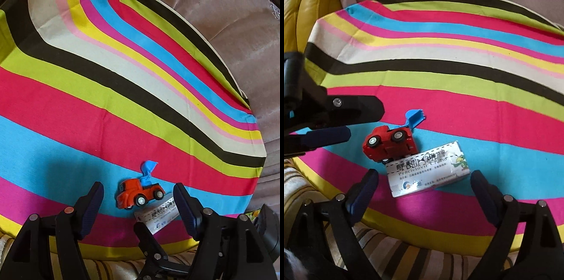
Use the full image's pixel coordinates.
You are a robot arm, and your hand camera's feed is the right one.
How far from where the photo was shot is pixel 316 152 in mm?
163

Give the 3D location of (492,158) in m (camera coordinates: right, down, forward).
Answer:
(0.075, 0.020, 0.131)

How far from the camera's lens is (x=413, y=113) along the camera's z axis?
0.480 ft

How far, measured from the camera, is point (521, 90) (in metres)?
0.165

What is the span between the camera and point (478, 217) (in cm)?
10.7

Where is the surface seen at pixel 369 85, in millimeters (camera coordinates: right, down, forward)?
(-97, -95, 206)

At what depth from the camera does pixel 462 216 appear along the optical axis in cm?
11.1

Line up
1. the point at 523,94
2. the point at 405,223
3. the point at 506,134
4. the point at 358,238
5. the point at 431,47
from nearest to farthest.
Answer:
1. the point at 358,238
2. the point at 405,223
3. the point at 506,134
4. the point at 523,94
5. the point at 431,47

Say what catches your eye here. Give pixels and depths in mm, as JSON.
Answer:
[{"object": "toy truck", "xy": [388, 143], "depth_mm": 119}, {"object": "box", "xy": [428, 170], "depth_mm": 104}]

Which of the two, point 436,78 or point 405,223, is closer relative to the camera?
point 405,223

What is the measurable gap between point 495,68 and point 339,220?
0.931 ft

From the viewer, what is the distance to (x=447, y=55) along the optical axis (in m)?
0.220

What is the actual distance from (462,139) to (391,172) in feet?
0.273

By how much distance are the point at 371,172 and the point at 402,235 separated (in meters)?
0.074

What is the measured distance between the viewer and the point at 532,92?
0.529ft

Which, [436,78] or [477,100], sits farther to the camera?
[436,78]

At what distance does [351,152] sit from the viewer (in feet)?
0.507

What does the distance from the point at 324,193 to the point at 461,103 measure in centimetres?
22.4
